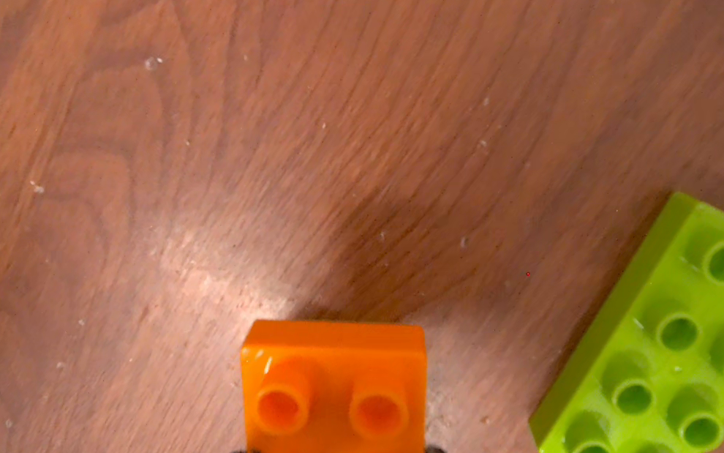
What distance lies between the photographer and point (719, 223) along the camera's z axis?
0.333 feet

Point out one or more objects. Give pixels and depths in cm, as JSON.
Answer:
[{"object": "wooden table", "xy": [44, 75], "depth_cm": 11.1}, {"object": "lime green brick", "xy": [681, 349], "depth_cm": 10.5}, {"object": "orange brick", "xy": [333, 371], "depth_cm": 8.3}]

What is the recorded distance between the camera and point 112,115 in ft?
0.370

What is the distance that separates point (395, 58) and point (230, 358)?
8.1 cm

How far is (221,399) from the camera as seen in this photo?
132 millimetres

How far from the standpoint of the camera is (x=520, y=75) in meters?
0.106

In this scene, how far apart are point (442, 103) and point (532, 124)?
0.020 m

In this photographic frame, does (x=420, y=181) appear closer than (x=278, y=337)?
No

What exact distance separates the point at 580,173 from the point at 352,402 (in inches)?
2.74

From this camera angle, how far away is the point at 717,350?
10.8cm

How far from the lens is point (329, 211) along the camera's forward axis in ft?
0.381

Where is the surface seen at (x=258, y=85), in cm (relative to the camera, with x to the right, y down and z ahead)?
(-2.4, -3.0, 10.9)

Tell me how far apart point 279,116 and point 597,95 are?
0.070 m

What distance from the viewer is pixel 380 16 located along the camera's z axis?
104 millimetres

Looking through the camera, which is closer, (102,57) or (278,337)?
(278,337)

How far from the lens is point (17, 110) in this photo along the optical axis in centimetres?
11.4

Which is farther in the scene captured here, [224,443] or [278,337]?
[224,443]

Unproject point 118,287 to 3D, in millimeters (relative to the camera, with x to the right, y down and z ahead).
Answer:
(-63, 14, 125)
